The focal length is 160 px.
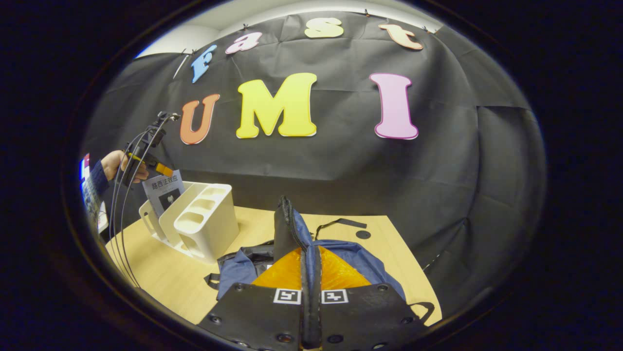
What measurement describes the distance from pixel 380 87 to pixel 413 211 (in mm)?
570

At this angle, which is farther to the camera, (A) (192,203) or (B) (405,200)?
(B) (405,200)

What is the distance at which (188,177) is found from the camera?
0.732 meters

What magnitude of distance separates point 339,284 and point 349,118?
56.0 cm

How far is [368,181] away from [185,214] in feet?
2.065

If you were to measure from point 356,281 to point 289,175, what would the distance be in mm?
554

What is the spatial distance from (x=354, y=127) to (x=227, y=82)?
68.6cm

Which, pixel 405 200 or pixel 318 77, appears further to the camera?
pixel 405 200

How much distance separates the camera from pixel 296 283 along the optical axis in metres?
0.081

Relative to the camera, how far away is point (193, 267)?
0.318m

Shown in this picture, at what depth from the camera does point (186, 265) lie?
0.319m

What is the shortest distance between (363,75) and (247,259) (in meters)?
0.796

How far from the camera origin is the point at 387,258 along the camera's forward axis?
1.326 ft

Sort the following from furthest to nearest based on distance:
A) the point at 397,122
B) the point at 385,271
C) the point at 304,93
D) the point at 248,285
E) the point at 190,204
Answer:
1. the point at 304,93
2. the point at 397,122
3. the point at 190,204
4. the point at 385,271
5. the point at 248,285

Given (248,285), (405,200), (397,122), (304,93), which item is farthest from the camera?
(405,200)

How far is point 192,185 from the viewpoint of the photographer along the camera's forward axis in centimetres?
49.6

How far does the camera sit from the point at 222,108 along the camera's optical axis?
59.3 cm

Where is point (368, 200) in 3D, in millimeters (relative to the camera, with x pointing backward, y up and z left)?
(-618, -44, -245)

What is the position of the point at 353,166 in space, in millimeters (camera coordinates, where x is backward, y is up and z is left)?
(-552, 100, -162)

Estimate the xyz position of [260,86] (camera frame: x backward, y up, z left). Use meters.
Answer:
(-0.527, 0.512, 0.206)

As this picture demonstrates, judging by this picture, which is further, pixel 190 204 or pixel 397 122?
pixel 397 122

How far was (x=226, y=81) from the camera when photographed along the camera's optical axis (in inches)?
21.53

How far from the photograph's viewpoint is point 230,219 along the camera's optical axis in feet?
1.536
